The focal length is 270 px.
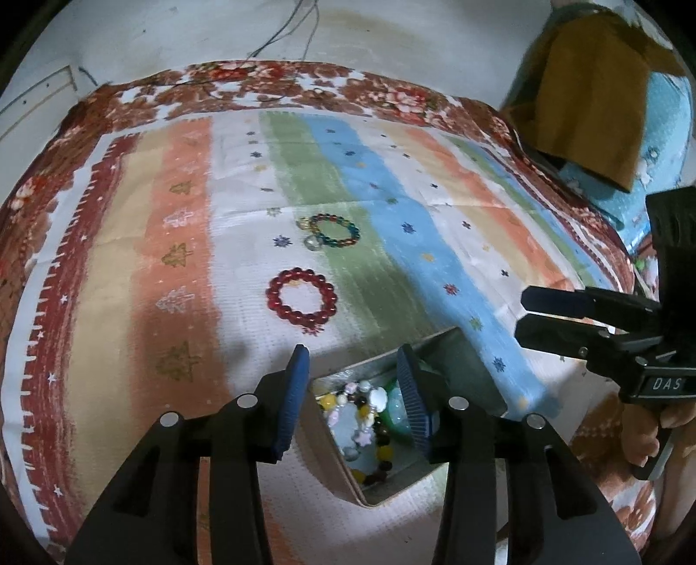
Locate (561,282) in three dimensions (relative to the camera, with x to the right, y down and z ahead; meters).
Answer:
(0.459, -0.003, 0.444)

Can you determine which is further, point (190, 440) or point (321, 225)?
point (321, 225)

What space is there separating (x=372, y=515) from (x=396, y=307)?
0.727ft

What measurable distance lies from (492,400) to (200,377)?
24.8 centimetres

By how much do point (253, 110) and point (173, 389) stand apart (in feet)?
2.15

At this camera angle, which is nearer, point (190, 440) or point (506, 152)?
point (190, 440)

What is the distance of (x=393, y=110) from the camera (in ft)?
2.70

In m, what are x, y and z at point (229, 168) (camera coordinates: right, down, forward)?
(-0.198, -0.191, 0.388)

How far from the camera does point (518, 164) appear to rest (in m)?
0.91

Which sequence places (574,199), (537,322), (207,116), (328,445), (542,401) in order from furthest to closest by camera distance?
(574,199) > (207,116) > (542,401) > (328,445) > (537,322)

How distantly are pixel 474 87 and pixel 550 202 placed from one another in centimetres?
78.0

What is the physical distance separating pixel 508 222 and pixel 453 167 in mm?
212

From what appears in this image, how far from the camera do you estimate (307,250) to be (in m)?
0.32

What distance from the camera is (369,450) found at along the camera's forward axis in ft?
0.64

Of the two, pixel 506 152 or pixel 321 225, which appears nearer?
pixel 321 225

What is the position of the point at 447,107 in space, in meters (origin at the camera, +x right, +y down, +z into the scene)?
(0.423, -0.754, 0.918)

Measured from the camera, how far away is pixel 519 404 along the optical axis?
0.25 meters

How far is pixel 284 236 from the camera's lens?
327 millimetres

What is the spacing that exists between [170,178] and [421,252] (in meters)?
0.41

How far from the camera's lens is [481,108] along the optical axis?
989mm

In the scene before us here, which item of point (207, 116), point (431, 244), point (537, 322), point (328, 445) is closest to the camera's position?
point (537, 322)

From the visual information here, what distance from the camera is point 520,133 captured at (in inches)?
41.24

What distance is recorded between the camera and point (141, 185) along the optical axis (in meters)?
0.32
